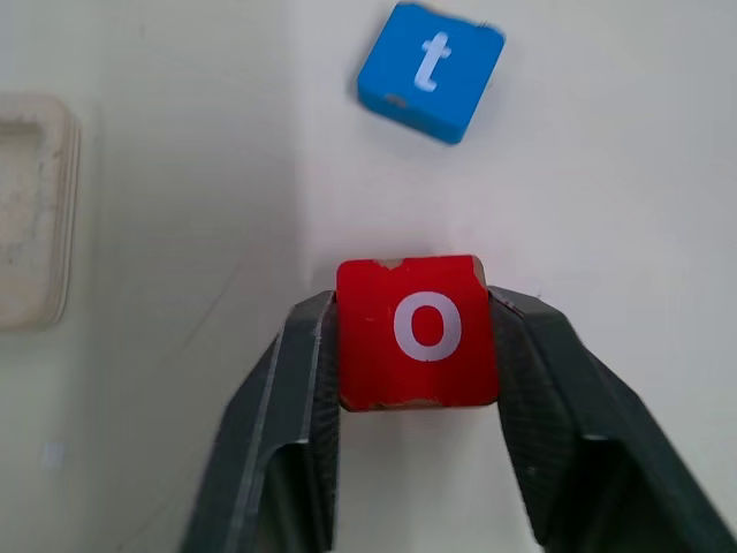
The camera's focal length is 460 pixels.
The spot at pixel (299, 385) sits 7 cm from the camera.
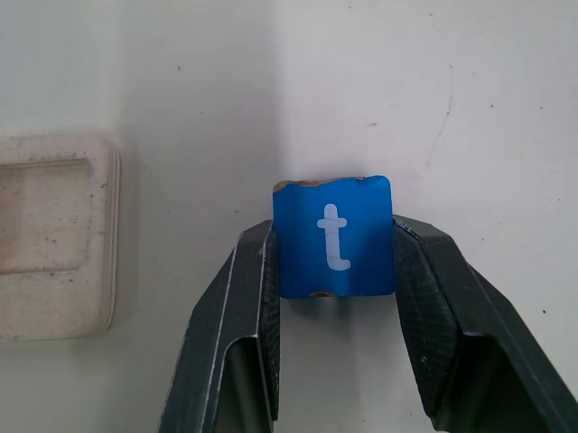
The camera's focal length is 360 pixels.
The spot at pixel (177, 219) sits 11 cm from the camera.
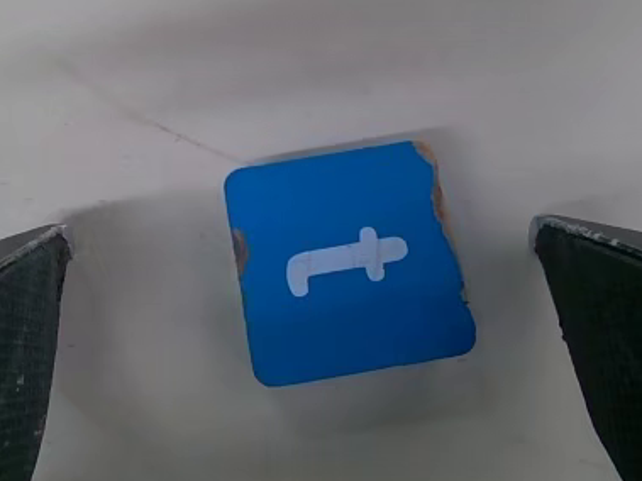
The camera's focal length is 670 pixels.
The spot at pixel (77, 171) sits 10 cm from the camera.
